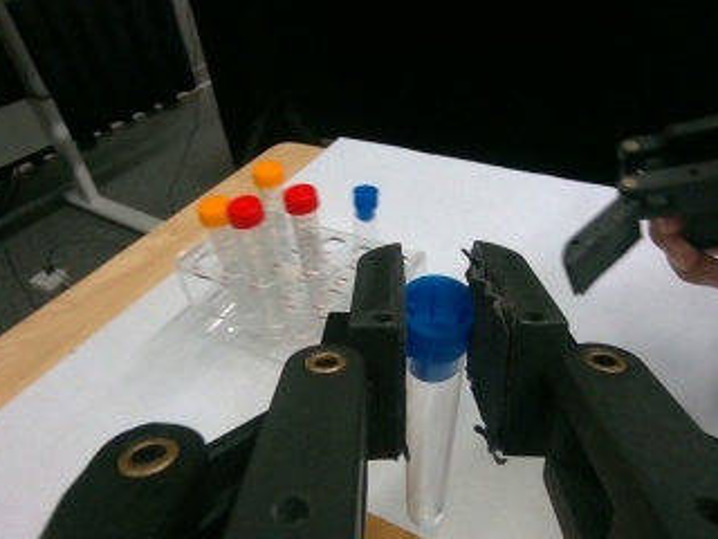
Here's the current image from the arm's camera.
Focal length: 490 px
Point (12, 183) and point (5, 400): which one is nearer to the camera? Answer in a sentence.
Point (5, 400) is the nearer one.
Say the depth of point (180, 171). Answer in a sentence.
Its depth is about 1.95 metres.
For the log: distance between point (12, 183) and point (133, 72)? Tell me briefly.
Roughly 0.70 metres.
What's the length of the vector from point (180, 171) to point (279, 81)? Answer in a sentence.
It's about 0.68 metres.
Please estimate how far point (5, 400) lies from point (324, 126). Answer in a sentence.
That's roughly 1.23 metres.
Is point (133, 72) or is point (279, 81) the farther one from the camera? Tell me briefly.
Point (133, 72), I'd say.
Compared with point (185, 342), is point (324, 126) closer to the camera?
No
